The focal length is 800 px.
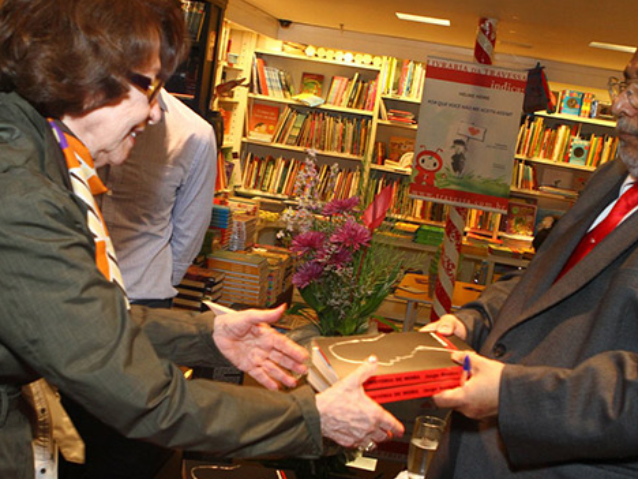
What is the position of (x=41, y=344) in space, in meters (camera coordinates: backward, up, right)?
(-1.21, -0.16, -0.42)

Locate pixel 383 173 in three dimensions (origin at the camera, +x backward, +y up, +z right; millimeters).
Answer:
(-8606, 701, 694)

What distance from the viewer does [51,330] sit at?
1211mm

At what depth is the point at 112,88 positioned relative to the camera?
1387mm

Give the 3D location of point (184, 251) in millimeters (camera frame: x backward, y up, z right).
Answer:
(-3578, -55, -599)

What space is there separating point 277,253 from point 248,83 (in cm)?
257

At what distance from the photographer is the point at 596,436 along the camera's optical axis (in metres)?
1.51

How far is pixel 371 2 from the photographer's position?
6.06 metres

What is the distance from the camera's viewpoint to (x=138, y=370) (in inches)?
50.5

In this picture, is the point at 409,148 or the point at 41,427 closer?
the point at 41,427

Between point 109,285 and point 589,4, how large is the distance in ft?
14.2

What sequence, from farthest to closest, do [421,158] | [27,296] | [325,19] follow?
[325,19], [421,158], [27,296]

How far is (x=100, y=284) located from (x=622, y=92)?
1270mm

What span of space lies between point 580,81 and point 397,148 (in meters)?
2.05

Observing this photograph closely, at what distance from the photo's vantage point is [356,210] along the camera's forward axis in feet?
8.91

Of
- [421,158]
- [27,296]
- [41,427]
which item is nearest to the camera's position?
[27,296]

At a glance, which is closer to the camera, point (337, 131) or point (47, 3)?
point (47, 3)

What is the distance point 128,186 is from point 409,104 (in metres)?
5.85

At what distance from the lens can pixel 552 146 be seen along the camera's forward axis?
28.0ft

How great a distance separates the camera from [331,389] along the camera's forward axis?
1.55 m

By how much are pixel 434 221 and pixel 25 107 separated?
7.35m

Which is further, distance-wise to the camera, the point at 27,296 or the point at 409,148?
the point at 409,148

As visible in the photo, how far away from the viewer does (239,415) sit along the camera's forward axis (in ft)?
4.59
